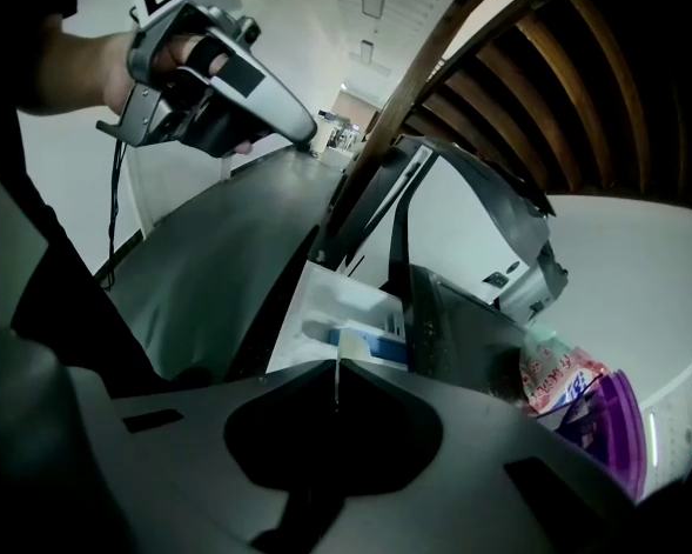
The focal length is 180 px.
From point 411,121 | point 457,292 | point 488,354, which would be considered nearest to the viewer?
point 488,354

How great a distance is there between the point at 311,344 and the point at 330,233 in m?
1.59

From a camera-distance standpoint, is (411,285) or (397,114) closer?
(411,285)

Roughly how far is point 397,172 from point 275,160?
2572mm

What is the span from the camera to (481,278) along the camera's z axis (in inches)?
17.58

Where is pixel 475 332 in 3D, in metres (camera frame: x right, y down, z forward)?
(0.203, 0.087, 0.239)

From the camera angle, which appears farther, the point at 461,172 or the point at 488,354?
the point at 461,172

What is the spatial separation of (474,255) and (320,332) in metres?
0.43

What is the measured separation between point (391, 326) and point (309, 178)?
2.67 m

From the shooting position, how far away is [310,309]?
202mm

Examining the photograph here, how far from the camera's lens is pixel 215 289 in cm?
83.8

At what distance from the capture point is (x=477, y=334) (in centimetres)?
24.0

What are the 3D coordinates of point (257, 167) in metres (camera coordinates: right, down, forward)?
(-1.146, -1.438, 1.941)

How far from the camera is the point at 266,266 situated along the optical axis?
3.622 feet

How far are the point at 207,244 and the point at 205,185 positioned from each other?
753 mm

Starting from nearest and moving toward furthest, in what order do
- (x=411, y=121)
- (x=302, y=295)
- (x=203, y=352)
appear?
(x=302, y=295)
(x=203, y=352)
(x=411, y=121)

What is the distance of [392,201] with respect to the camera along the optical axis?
58.1 centimetres

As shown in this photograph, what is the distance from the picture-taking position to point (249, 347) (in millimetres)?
115

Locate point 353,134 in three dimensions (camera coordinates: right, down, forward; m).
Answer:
(0.199, -3.337, 3.487)

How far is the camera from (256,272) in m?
1.04

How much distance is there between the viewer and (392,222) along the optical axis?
56.8 centimetres

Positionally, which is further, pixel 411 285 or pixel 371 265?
pixel 371 265

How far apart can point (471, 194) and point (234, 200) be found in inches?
68.09
